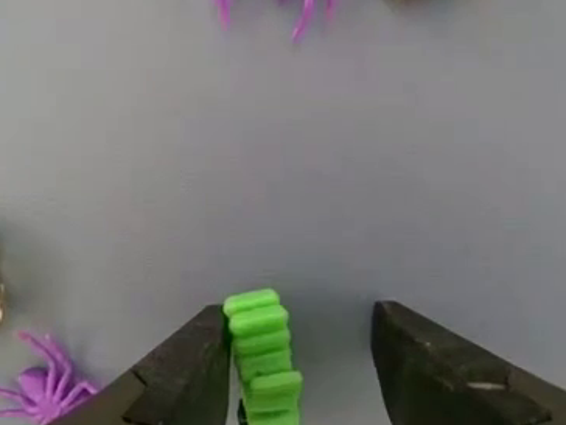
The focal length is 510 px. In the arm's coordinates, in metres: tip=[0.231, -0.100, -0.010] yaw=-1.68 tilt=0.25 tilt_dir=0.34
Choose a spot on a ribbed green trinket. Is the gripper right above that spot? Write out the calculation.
Ribbed green trinket: pixel (263, 365)
Going straight down, the gripper lands at: (300, 335)
Error right in the picture ≈ -0.008 m
Error up in the picture ≈ -0.004 m
Picture right, in the arm's axes = (cos(yaw), sin(yaw)) = (cos(-1.68), sin(-1.68)) = (-0.109, -0.994)
Picture up, in the arm's axes = (-sin(yaw), cos(yaw)) = (0.994, -0.109)
Move = error right × picture right + error up × picture up = -0.008 × (-0.109, -0.994) + (-0.004) × (0.994, -0.109) = (-0.003, 0.008) m
Target = tip + move = (0.231, -0.100) + (-0.003, 0.008) = (0.228, -0.092) m
Distance to move = √((-0.003)² + 0.008²) = 0.009 m
Lined up (within 0.02 m)? 0.009 < 0.02, so yes
